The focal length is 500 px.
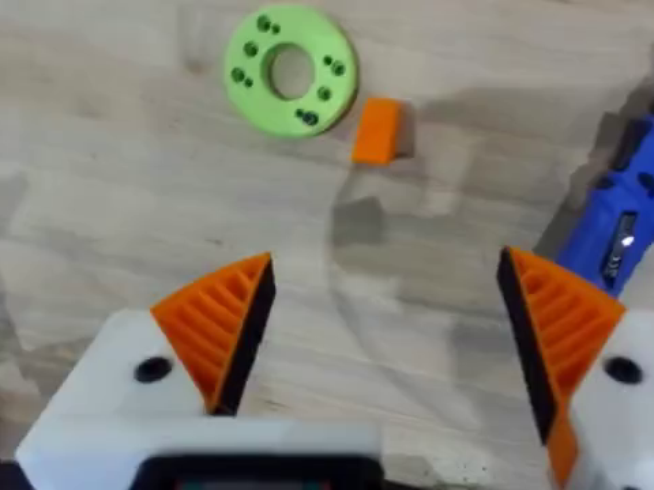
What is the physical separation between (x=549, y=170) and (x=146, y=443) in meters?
0.316

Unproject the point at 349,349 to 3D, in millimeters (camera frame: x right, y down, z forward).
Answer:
(18, 82, 394)

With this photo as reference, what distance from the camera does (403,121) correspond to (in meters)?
0.351

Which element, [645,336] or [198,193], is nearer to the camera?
[645,336]

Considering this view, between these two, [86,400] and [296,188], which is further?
[296,188]

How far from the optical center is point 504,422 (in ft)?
1.266

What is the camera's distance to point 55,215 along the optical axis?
0.413 metres

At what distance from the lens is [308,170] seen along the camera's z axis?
0.370 meters

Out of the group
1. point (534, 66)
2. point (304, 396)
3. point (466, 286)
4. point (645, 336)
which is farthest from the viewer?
point (304, 396)

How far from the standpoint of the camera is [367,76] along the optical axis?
1.144 ft

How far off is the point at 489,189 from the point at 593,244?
8.0 centimetres

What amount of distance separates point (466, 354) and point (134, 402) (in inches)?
11.90

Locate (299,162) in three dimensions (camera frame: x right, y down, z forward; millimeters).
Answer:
(-20, -61, 370)

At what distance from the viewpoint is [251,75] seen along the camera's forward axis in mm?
345

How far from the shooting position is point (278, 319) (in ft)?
1.308

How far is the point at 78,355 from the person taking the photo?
439 mm

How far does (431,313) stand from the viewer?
37.7 cm

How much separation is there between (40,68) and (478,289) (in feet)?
1.203

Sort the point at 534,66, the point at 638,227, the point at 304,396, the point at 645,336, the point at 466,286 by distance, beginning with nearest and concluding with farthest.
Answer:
1. the point at 645,336
2. the point at 638,227
3. the point at 534,66
4. the point at 466,286
5. the point at 304,396

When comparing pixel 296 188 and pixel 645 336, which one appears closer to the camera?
pixel 645 336

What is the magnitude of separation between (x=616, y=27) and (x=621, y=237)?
0.142 metres

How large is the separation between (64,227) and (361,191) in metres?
0.238

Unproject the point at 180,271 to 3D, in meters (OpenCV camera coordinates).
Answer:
(-0.114, 0.021, 0.405)
